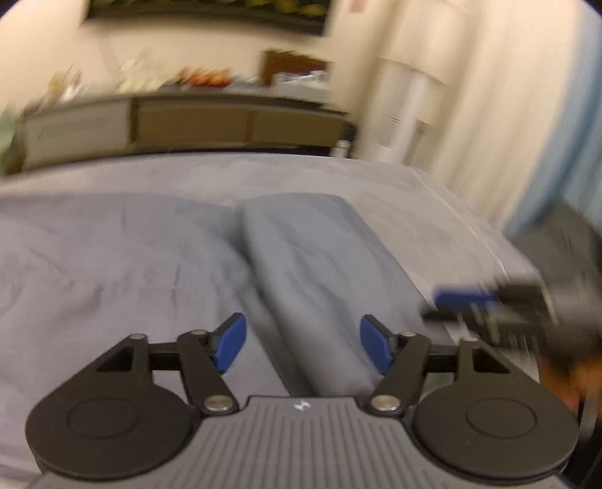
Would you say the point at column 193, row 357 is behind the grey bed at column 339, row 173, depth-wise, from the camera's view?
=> no
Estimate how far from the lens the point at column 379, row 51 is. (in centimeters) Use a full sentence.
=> Relative to the camera, the point at column 379, row 51 sits at a depth of 156 cm.
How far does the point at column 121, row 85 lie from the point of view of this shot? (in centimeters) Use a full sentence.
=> From the viewpoint of this photo, the point at column 121, row 85 is 104 cm away.
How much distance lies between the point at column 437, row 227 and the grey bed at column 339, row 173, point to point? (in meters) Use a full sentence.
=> The distance of the point at column 437, row 227 from the grey bed at column 339, row 173 is about 0.23 m.
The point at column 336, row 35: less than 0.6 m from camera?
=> no
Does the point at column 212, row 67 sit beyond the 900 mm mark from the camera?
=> yes
